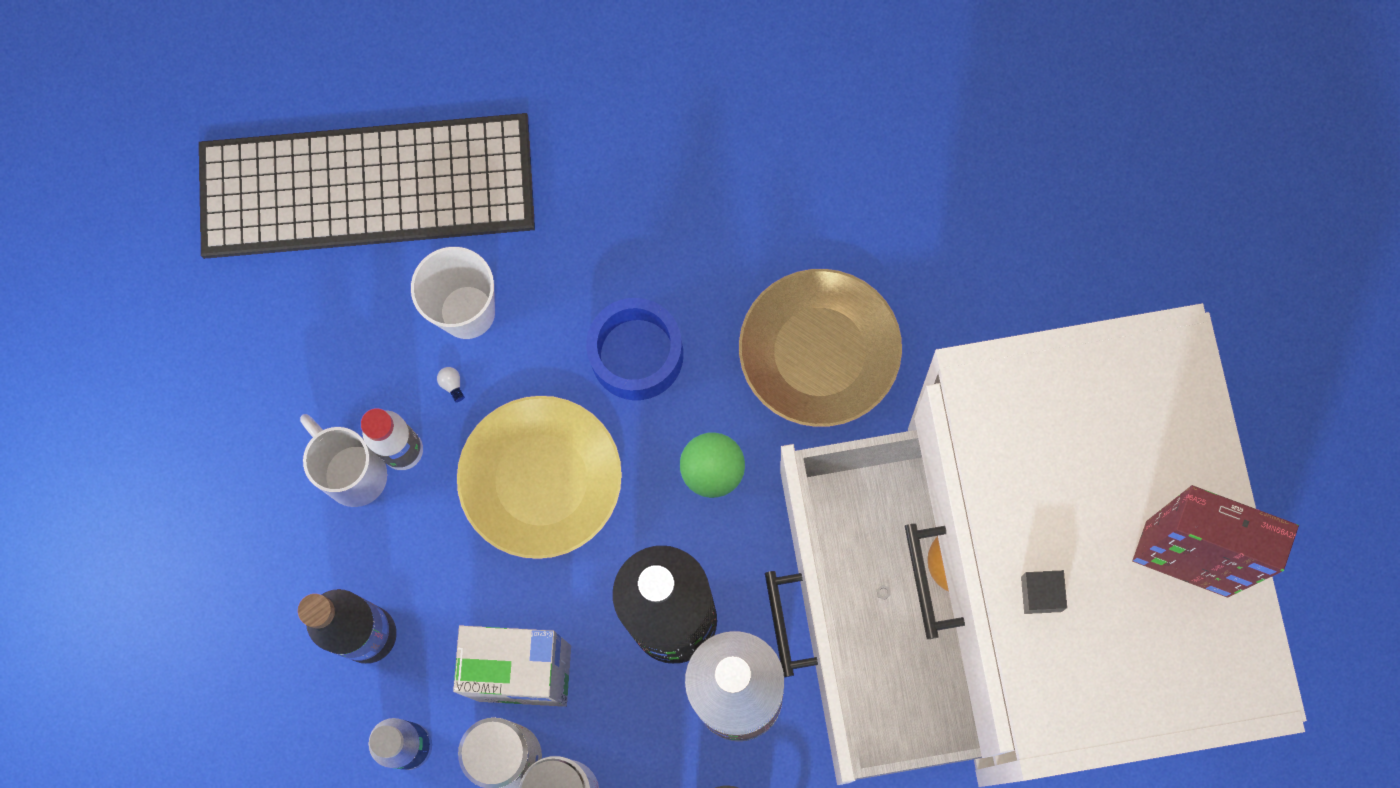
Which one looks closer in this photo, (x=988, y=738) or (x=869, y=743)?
(x=988, y=738)

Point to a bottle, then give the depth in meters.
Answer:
[735, 685], 1.590 meters

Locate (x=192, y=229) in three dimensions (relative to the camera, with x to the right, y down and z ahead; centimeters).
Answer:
(-54.7, -17.7, 202.6)

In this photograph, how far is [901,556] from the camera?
1900 mm

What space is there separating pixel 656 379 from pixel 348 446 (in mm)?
331

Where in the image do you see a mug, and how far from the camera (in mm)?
(343, 465), 1958 mm

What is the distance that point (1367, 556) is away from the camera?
1903mm

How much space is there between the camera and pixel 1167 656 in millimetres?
1553

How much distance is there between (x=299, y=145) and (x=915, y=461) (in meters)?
0.741

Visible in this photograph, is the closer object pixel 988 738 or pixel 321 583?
pixel 988 738

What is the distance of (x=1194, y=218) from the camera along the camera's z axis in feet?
6.520

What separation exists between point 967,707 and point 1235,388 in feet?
1.432

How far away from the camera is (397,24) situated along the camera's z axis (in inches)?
81.48

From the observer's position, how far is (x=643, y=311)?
194.7 cm

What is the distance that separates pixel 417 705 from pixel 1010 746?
645 mm

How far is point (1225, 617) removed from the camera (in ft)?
5.113

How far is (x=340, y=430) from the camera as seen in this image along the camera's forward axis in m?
1.879

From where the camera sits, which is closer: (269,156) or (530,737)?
(530,737)

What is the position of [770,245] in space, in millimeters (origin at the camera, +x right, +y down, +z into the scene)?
(75, -158, 1998)
